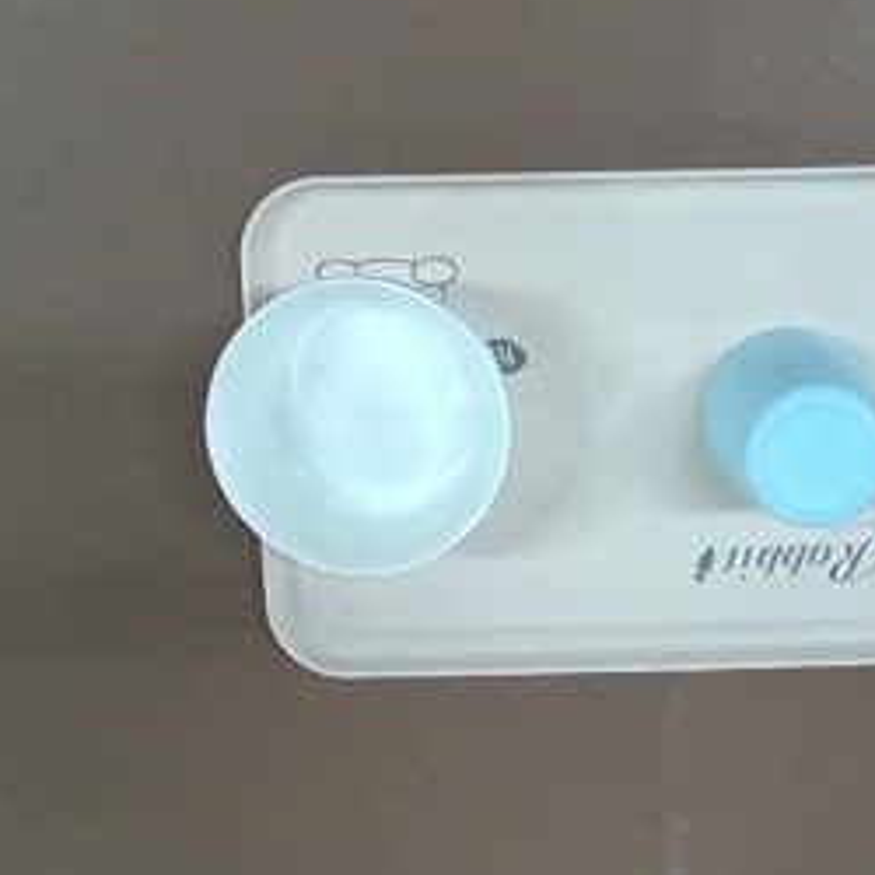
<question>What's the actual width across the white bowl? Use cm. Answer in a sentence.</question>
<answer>The white bowl is roughly 11.9 centimetres across.</answer>
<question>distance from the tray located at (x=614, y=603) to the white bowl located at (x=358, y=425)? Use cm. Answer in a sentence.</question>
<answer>A string stretched from the tray to the white bowl would measure 13.9 centimetres.</answer>
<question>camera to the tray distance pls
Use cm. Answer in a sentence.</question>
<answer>The tray appears at a camera distance of 60.7 centimetres.</answer>
